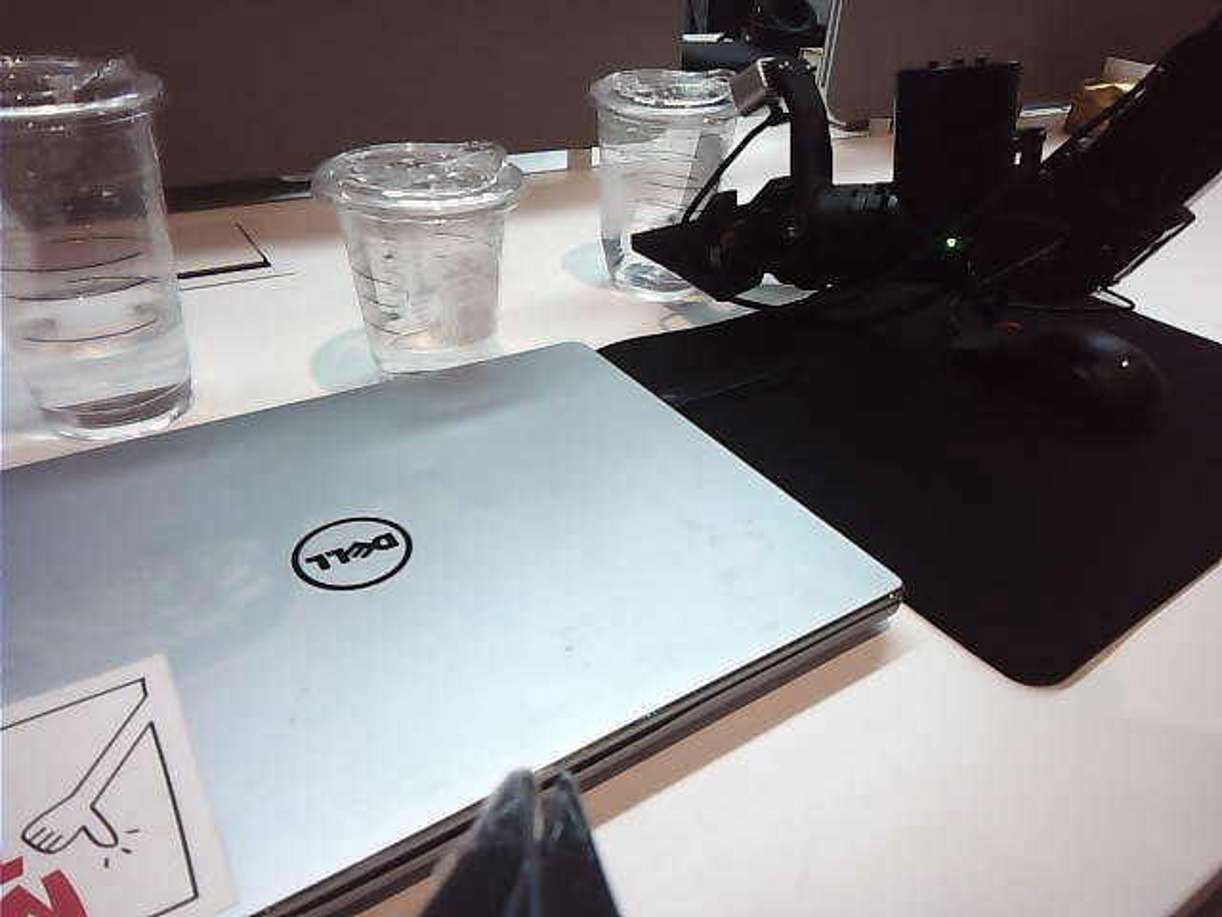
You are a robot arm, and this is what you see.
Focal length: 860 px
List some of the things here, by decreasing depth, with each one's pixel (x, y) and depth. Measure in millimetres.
1. clear plastic cup: [661, 132], 508 mm
2. black computer mouse: [1079, 367], 450 mm
3. clear plastic cup: [422, 224], 379 mm
4. black mouse pad: [1032, 530], 369 mm
5. clear plastic cup: [94, 329], 365 mm
6. silver laptop: [371, 608], 283 mm

